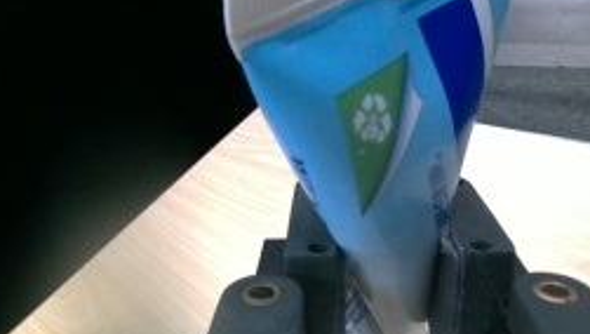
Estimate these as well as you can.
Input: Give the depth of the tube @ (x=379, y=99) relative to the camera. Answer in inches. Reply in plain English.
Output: The estimated depth of the tube @ (x=379, y=99) from the camera is 2.6 inches.
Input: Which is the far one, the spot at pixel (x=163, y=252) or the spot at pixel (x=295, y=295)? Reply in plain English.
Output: For the spot at pixel (x=163, y=252) versus the spot at pixel (x=295, y=295), the deeper object is the spot at pixel (x=163, y=252).
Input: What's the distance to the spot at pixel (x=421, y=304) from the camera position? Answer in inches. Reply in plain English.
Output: Seen from the camera, the spot at pixel (x=421, y=304) lies at a depth of 3.5 inches.
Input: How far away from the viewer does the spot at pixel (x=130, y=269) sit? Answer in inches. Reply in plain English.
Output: The spot at pixel (x=130, y=269) is at a depth of 20.7 inches.
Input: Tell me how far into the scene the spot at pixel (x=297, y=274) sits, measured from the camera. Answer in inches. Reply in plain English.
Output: Measured from the camera, the spot at pixel (x=297, y=274) is 3.0 inches away.
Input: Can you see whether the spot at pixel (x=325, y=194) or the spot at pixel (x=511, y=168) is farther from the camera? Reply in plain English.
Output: Comparing the spot at pixel (x=325, y=194) with the spot at pixel (x=511, y=168), the object at greater depth is the spot at pixel (x=511, y=168).
